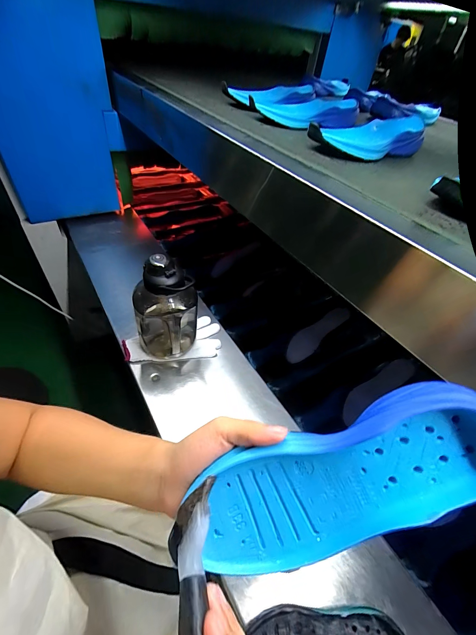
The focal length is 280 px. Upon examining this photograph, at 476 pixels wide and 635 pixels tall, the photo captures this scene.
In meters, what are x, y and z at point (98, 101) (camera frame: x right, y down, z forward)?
(-0.384, -0.593, 0.780)

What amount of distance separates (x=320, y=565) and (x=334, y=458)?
0.349m

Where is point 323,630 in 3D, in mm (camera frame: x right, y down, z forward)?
(108, 394, 357)

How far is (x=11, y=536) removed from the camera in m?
0.217

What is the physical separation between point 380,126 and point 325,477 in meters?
0.576

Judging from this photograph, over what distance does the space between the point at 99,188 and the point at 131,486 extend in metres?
1.397

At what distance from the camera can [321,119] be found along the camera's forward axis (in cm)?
56.9

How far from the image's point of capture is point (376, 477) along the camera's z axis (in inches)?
7.95

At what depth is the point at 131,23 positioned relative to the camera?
783 millimetres

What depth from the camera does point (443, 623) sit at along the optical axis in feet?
1.273

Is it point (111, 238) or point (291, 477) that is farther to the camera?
point (111, 238)

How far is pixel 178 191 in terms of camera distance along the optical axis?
137.0 centimetres

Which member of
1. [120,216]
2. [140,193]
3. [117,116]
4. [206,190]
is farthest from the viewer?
[206,190]

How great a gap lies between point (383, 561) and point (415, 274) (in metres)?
0.527

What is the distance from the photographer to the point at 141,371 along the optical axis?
1.988 feet

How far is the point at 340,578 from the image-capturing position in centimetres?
41.3

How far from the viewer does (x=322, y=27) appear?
109.9 cm

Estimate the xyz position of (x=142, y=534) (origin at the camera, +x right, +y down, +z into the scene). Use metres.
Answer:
(-0.136, 0.308, 0.403)

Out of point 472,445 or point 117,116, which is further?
point 117,116

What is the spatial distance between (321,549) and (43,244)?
1155 mm

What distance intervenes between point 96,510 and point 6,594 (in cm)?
23.3

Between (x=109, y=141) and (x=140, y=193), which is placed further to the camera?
(x=140, y=193)

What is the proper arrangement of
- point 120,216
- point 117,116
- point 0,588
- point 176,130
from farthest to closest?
point 120,216, point 117,116, point 176,130, point 0,588
